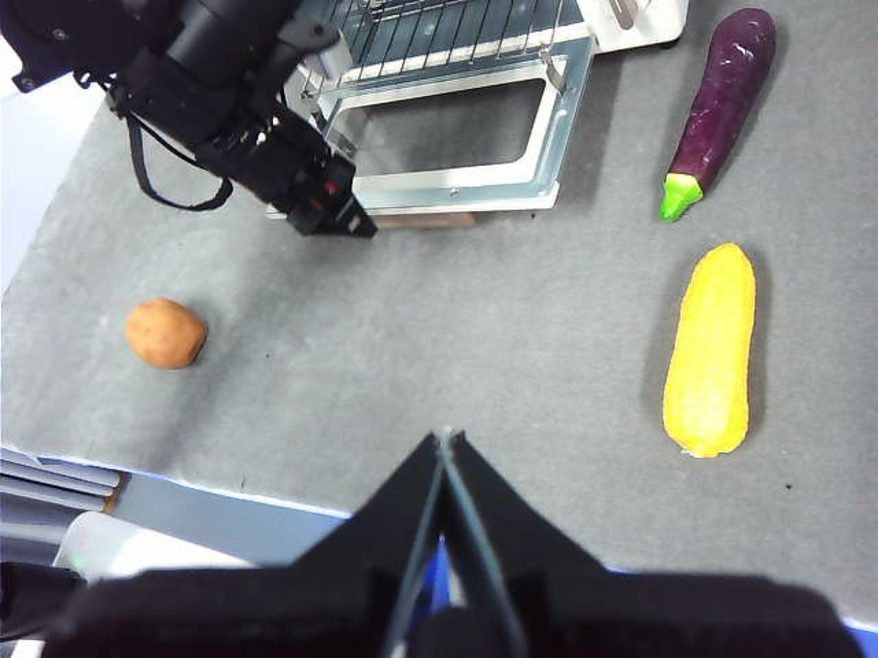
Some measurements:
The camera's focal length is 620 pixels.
If I tell the robot to shift its gripper leftward in the camera frame, will that help it reach the corn? Return JSON.
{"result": "no"}
Picture a shutter sliding down over the image from the top. Which gets covered first: the eggplant or the corn? Return JSON.
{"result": "the eggplant"}
If the picture stays fixed, which way must the frame move to put the eggplant in the centre, right or left? Return JSON.
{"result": "right"}
Measuring in pixels up from the bottom edge of the photo, is the corn at a lesser height than the eggplant? Return JSON.
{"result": "yes"}
